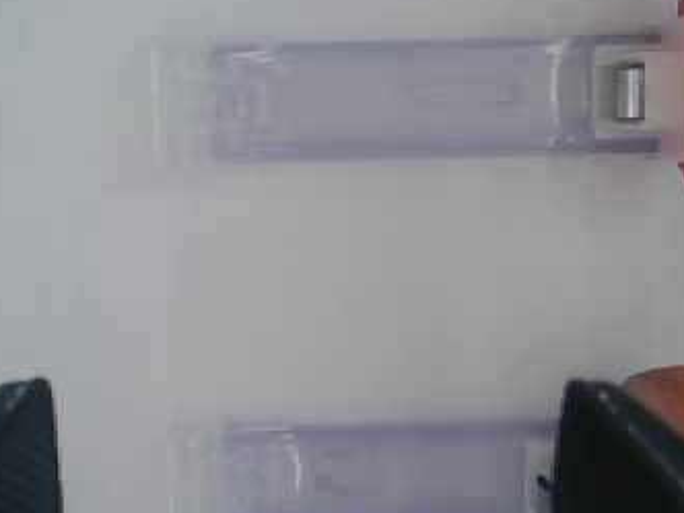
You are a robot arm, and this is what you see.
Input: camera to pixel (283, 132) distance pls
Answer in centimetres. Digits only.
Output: 29.1
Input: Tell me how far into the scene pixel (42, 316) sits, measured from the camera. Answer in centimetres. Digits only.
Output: 29.8
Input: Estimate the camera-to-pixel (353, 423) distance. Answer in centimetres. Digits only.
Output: 30.8
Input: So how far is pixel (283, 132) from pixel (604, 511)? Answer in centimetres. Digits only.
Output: 20.1
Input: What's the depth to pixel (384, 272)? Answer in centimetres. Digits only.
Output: 30.0
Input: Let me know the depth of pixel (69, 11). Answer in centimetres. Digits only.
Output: 28.2
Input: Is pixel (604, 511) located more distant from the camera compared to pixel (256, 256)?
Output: Nope.
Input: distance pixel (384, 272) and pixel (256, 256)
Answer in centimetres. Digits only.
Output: 3.8
